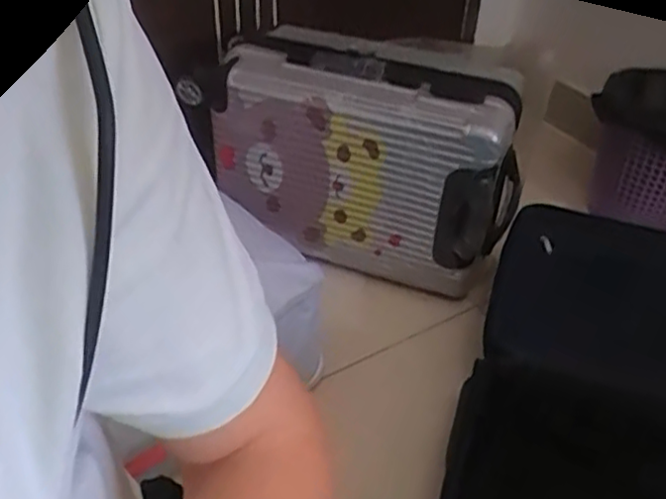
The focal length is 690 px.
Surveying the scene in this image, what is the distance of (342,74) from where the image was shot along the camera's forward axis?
104.1 cm

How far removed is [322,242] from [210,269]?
0.881 m

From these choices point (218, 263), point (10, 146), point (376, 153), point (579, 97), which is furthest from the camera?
point (579, 97)

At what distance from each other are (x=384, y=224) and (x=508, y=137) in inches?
9.34

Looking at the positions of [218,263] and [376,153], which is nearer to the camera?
[218,263]

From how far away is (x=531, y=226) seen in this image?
1077mm

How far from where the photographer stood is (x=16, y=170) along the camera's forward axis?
0.209 m

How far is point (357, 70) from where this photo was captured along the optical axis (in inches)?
41.14

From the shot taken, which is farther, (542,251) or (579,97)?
(579,97)

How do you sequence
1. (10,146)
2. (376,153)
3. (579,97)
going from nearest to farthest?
(10,146)
(376,153)
(579,97)

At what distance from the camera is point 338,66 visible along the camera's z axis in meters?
1.064

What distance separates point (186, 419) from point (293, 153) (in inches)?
32.49

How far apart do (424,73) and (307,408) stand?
0.771 m

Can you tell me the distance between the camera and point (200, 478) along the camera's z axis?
0.347 meters

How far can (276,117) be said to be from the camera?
107.9 cm

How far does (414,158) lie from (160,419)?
773 mm

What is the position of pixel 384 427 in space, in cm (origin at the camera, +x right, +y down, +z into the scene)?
(8.1, 28.1, 108.5)

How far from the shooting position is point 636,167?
1168 mm

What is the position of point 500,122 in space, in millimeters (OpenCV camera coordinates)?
(231, -175, 946)

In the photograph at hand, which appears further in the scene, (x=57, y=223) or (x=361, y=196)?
(x=361, y=196)

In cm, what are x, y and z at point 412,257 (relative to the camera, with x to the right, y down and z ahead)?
(13.0, 1.4, 112.1)

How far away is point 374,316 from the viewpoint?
1.142 m

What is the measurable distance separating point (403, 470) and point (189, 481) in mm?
745
